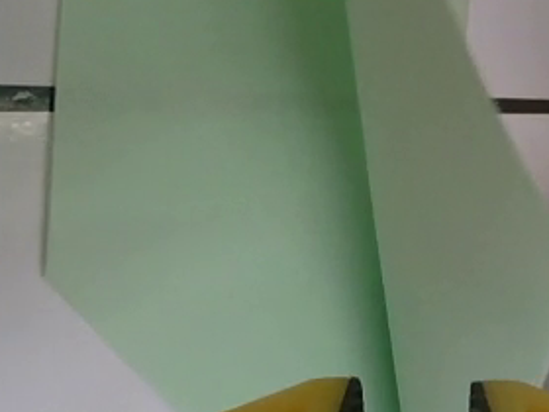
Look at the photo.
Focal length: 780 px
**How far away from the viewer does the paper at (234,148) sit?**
Approximately 14.7 centimetres.

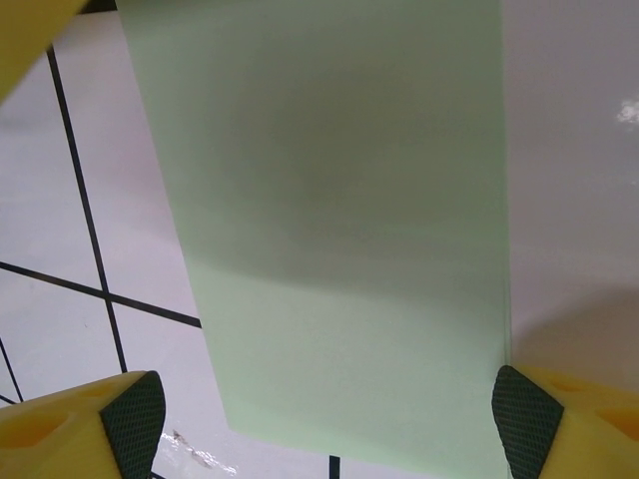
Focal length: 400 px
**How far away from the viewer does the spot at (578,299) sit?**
Approximately 8.5 centimetres.

